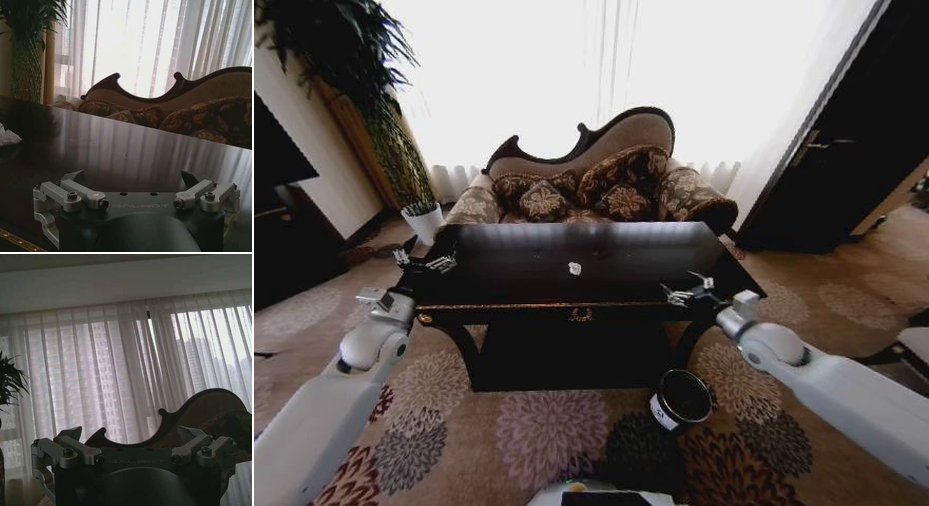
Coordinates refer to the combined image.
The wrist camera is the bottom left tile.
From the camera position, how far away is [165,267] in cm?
187.6

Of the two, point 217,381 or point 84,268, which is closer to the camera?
point 84,268

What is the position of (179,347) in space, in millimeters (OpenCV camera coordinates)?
(677, -411, 2627)

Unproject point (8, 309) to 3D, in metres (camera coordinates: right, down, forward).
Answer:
(-1.267, -0.764, 2.171)

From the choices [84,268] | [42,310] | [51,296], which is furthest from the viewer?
[42,310]

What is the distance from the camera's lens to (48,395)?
2304 millimetres

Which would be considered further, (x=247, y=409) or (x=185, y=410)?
(x=247, y=409)

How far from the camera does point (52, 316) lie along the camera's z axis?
2.459 metres

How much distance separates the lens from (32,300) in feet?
6.776

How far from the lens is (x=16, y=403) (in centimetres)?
225.7

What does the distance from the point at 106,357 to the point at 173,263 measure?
1187 millimetres

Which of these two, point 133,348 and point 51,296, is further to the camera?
point 133,348

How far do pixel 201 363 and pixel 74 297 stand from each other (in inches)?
66.98

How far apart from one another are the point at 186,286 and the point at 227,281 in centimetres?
47.6

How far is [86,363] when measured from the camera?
241.9 centimetres

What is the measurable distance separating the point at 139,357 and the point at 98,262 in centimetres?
116.4

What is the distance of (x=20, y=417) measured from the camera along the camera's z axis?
7.363 ft

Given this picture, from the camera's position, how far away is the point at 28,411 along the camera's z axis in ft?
7.412

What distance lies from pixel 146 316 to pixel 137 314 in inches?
4.35

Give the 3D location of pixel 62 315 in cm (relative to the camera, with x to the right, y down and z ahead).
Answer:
(-76.9, -78.4, 247.6)

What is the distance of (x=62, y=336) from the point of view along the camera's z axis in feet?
7.987

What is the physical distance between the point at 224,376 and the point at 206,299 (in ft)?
3.451

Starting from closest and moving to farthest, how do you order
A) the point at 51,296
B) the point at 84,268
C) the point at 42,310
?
the point at 84,268 → the point at 51,296 → the point at 42,310
